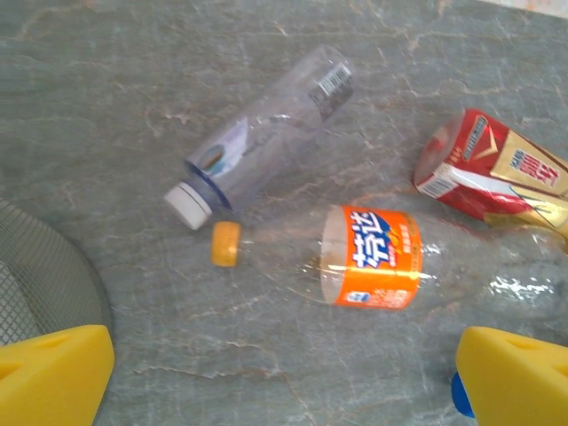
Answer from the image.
Q: To end up at the white cap at (189, 206), should the blue cap at (457, 394) be nudged left or right?
A: left
Q: Is 60 millimetres of forward travel enough to carry the fingertips beyond the point where they line up with the blue cap at (457, 394)?
A: no
Q: Which way, up or down in the image, would the blue cap at (457, 394) have to slide to end up at the white cap at (189, 206)?
A: up
